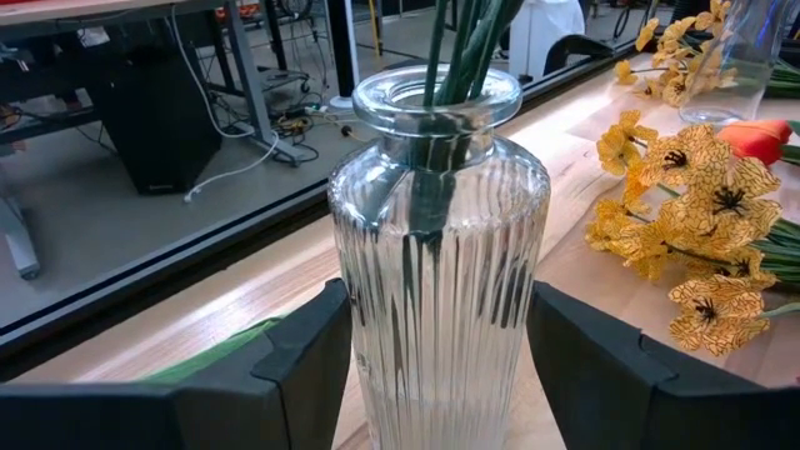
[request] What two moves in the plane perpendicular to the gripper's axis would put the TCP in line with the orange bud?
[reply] 25.0 cm to the right, 1.7 cm up
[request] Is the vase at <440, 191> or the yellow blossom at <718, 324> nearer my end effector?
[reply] the vase
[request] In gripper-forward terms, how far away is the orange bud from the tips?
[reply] 20.5 cm
